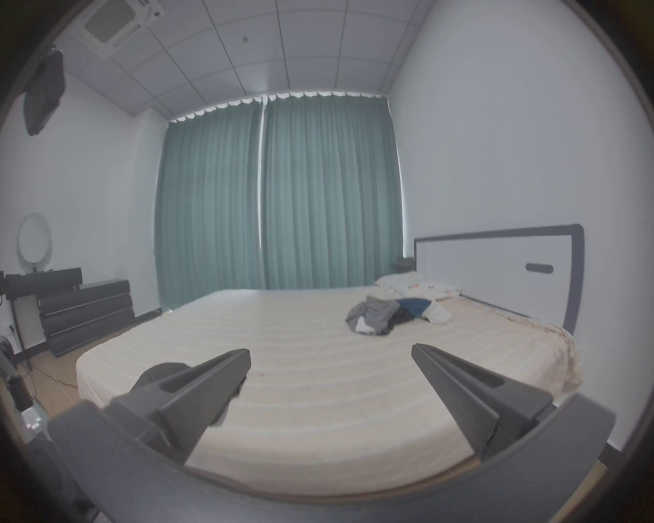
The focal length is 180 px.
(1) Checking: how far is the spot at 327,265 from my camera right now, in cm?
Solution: 199.7cm
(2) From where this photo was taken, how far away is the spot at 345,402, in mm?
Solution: 366mm
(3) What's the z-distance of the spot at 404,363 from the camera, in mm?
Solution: 503mm
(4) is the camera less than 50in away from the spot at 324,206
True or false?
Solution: False
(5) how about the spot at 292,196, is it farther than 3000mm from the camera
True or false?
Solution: False
